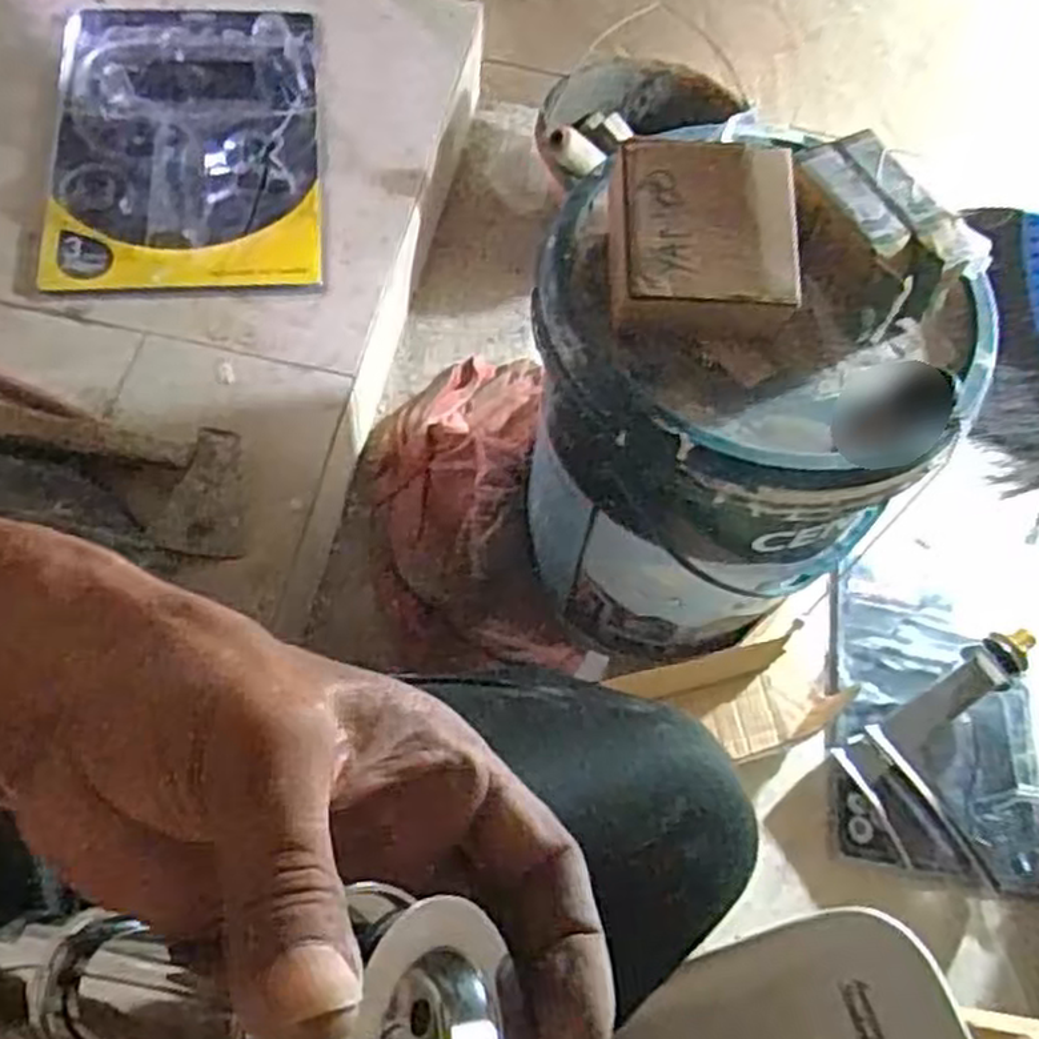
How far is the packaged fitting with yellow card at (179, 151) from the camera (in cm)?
99.2
